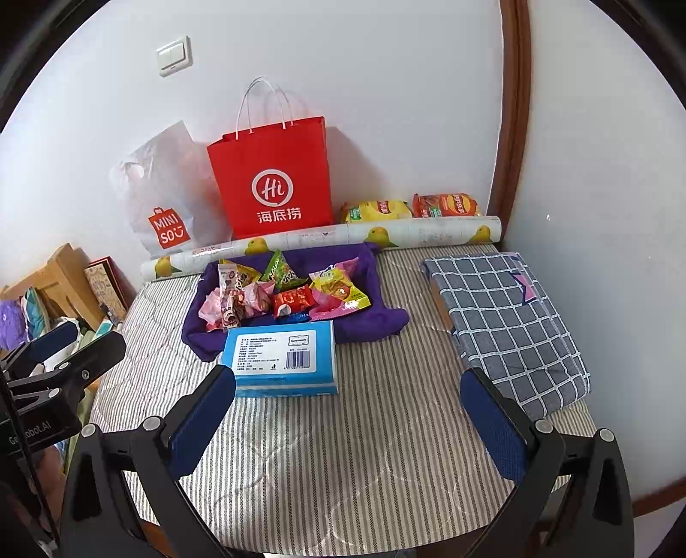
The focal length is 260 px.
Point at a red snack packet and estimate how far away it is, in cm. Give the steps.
Pixel: (294, 301)
Opposite edges: (273, 307), (312, 295)
Size in pixels = sqrt((312 - 273)**2 + (307 - 295)**2) = 41 px
Actual size ~ 6.7 cm
Depth = focal length * actual size / size in pixels = 260 * 6.7 / 41 = 42.5 cm
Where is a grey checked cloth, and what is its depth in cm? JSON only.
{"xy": [510, 332], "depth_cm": 36.4}
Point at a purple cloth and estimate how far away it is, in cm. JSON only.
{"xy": [375, 322], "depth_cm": 38.4}
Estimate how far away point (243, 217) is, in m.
0.523
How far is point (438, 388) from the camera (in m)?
0.342
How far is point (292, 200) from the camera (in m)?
0.505
